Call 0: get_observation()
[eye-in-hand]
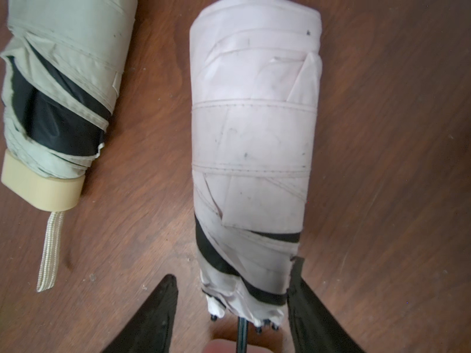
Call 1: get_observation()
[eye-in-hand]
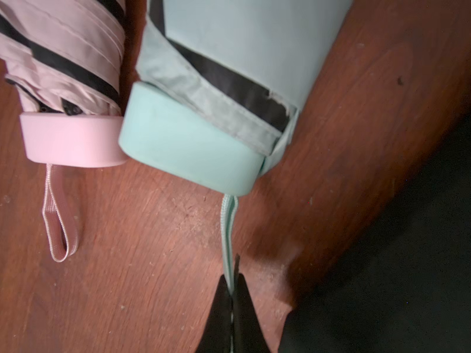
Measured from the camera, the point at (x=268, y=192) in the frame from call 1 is eleven centimetres away.
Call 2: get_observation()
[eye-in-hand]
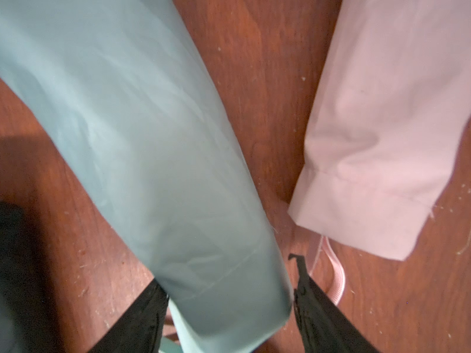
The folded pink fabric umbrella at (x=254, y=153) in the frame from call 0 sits eight centimetres from the camera.
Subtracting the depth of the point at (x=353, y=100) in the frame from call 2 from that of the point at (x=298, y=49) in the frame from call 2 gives three centimetres.
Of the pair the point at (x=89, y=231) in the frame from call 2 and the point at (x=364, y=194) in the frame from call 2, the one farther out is the point at (x=89, y=231) in the frame from call 2.
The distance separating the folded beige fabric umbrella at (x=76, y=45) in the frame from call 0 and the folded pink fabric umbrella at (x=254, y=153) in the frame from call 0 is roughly eleven centimetres.
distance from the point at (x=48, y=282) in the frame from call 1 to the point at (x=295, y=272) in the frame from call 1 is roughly eighteen centimetres
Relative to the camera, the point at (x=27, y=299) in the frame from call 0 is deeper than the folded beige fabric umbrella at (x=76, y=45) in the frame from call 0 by seven centimetres.
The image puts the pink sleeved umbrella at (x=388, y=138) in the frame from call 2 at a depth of eight centimetres.
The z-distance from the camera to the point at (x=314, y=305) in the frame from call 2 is seven centimetres.
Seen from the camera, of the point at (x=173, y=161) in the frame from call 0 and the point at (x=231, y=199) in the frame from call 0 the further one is the point at (x=173, y=161) in the frame from call 0.
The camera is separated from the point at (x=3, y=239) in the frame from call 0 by seventeen centimetres.
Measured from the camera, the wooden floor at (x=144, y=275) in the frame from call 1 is thirteen centimetres away.
